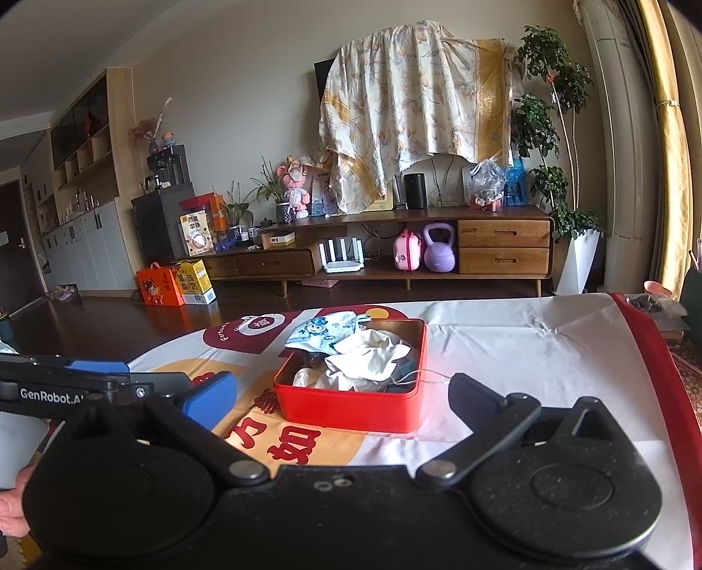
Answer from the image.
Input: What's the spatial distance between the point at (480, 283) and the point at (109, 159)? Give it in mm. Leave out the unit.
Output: 3348
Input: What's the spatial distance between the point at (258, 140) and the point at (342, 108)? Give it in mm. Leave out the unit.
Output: 685
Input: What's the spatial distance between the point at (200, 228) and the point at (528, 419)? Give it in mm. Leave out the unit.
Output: 2474
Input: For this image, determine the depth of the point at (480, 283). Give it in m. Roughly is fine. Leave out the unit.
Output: 1.81
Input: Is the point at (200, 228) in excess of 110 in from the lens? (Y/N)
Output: N
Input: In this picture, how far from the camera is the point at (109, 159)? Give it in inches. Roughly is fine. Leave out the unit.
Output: 92
